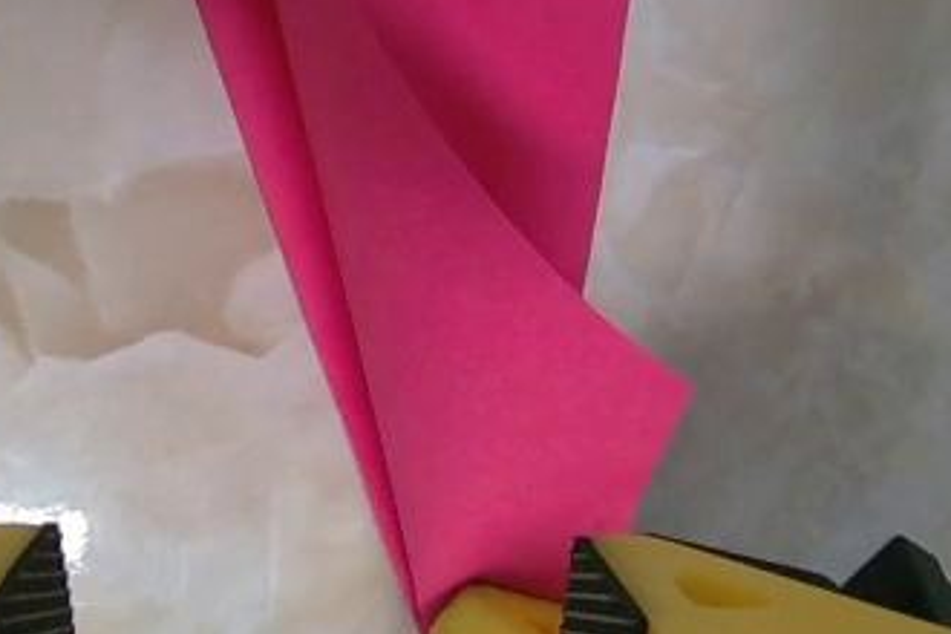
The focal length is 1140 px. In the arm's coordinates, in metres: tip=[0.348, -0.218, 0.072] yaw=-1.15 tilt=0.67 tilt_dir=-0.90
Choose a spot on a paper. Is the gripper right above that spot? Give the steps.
Paper: pixel (416, 33)
Where the gripper would land: (29, 339)
Offset right in the picture: about 0.058 m
Offset up in the picture: about 0.032 m
Picture right, in the arm's axes = (cos(yaw), sin(yaw)) = (cos(-1.15), sin(-1.15)) = (0.408, -0.913)
Picture up, in the arm's axes = (-sin(yaw), cos(yaw)) = (0.913, 0.408)
Move = offset right * picture right + offset up * picture up = 0.058 * (0.408, -0.913) + 0.032 * (0.913, 0.408) = (0.053, -0.040) m
Goal = tip + move = (0.348, -0.218) + (0.053, -0.040) = (0.401, -0.258) m
Distance to move = sqrt(0.053^2 + (-0.040)^2) = 0.066 m
Lined up (within 0.02 m)? 0.066 >= 0.02, so no
